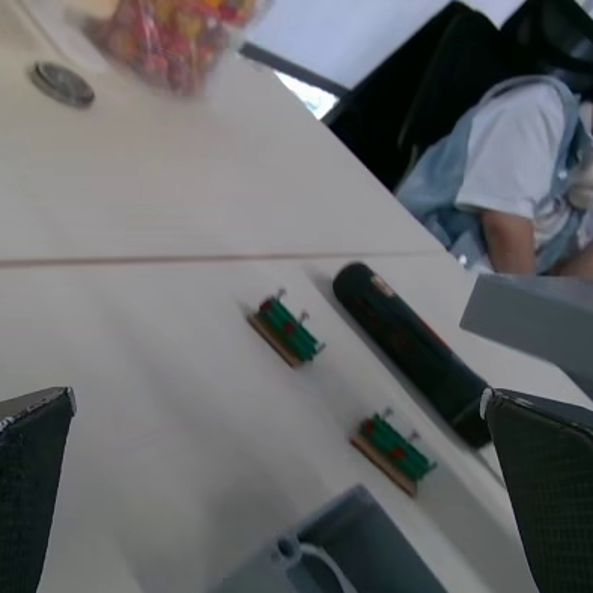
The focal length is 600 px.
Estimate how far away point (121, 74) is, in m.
0.516
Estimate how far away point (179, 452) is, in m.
0.266
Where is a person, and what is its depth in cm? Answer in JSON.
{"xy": [524, 143], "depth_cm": 102.8}
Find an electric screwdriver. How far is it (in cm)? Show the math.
Position in the image: (411, 351)
Edge pixels: (400, 371), (436, 335)
Size in the image = √((436 − 400)² + (371 − 335)²) = 51 px
Actual size ≈ 3.6 cm
Distance from the camera = focal length × actual size / size in the image = 600 × 3.6 / 51 = 42.4 cm
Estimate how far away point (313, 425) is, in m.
0.338
